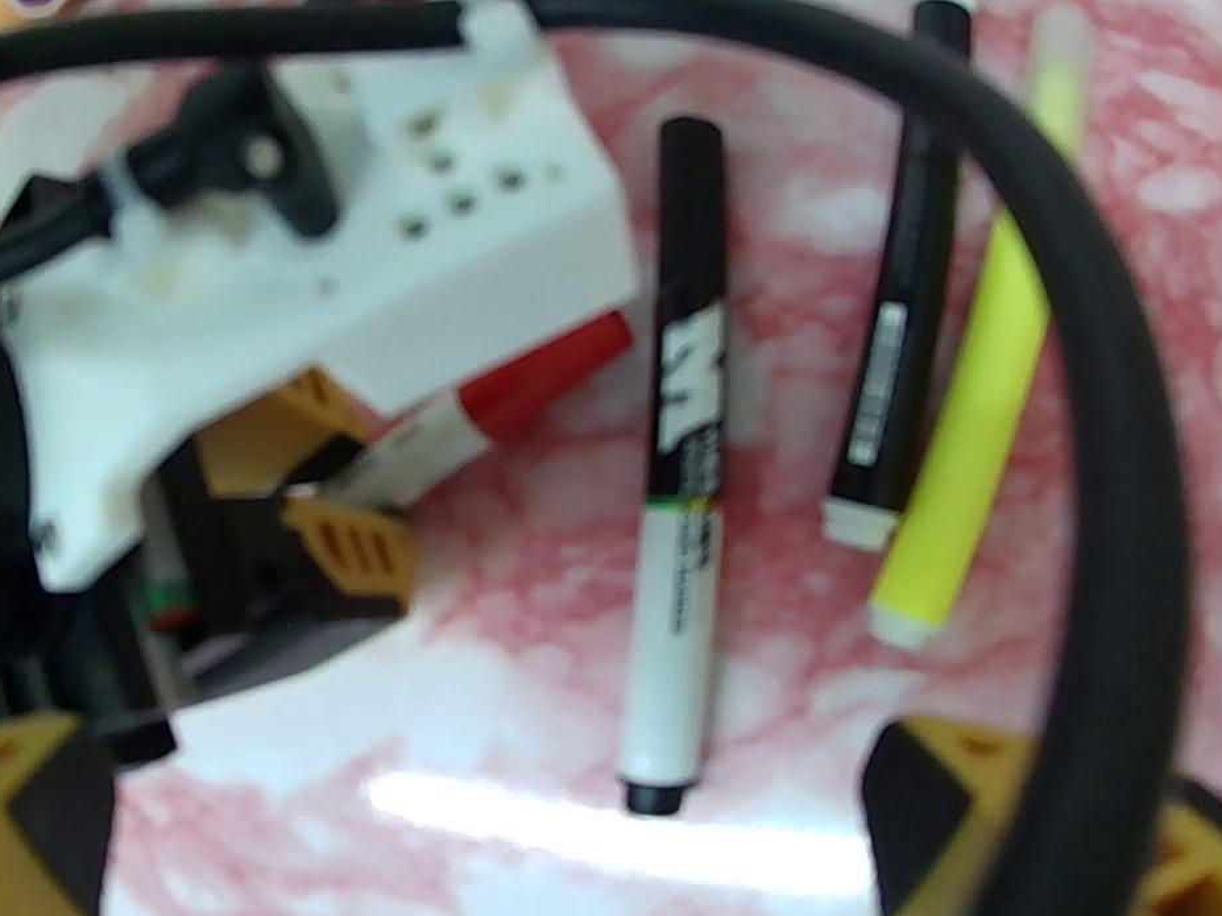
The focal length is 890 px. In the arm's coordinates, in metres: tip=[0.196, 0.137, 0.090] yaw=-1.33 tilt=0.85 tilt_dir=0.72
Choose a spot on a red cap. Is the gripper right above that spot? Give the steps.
Red cap: at (508, 397)
Where the gripper would land: (694, 703)
Gap right in the image ≈ -0.037 m
Gap up in the image ≈ 0.064 m
Image right, in the arm's axes = (cos(yaw), sin(yaw)) = (cos(-1.33), sin(-1.33)) = (0.238, -0.971)
Image up, in the arm's axes = (-sin(yaw), cos(yaw)) = (0.971, 0.238)
Move = gap right × image right + gap up × image up = -0.037 × (0.238, -0.971) + 0.064 × (0.971, 0.238) = (0.053, 0.051) m
New position = tip + move = (0.196, 0.137) + (0.053, 0.051) = (0.249, 0.188) m
Distance to move = √(0.053² + 0.051²) = 0.074 m
Lined up (within 0.02 m)? 0.074 ≥ 0.02, so no
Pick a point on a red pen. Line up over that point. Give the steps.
Red pen: at (462, 425)
Where the gripper would land: (694, 703)
Gap right in the image ≈ -0.049 m
Gap up in the image ≈ 0.058 m
Image right, in the arm's axes = (cos(yaw), sin(yaw)) = (cos(-1.33), sin(-1.33)) = (0.238, -0.971)
Image up, in the arm's axes = (-sin(yaw), cos(yaw)) = (0.971, 0.238)
Move = gap right × image right + gap up × image up = -0.049 × (0.238, -0.971) + 0.058 × (0.971, 0.238) = (0.045, 0.061) m
New position = tip + move = (0.196, 0.137) + (0.045, 0.061) = (0.241, 0.198) m
Distance to move = √(0.045² + 0.061²) = 0.076 m
Lined up before moving (within 0.02 m)? 0.076 ≥ 0.02, so no
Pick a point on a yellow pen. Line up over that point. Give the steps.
Yellow pen: at (936, 542)
Where the gripper would land: (694, 703)
Gap right in the image ≈ 0.047 m
Gap up in the image ≈ 0.028 m
Image right, in the arm's axes = (cos(yaw), sin(yaw)) = (cos(-1.33), sin(-1.33)) = (0.238, -0.971)
Image up, in the arm's axes = (-sin(yaw), cos(yaw)) = (0.971, 0.238)
Move = gap right × image right + gap up × image up = 0.047 × (0.238, -0.971) + 0.028 × (0.971, 0.238) = (0.038, -0.039) m
New position = tip + move = (0.196, 0.137) + (0.038, -0.039) = (0.234, 0.098) m
Distance to move = √(0.038² + (-0.039)²) = 0.054 m
Lined up before moving (within 0.02 m)? 0.054 ≥ 0.02, so no
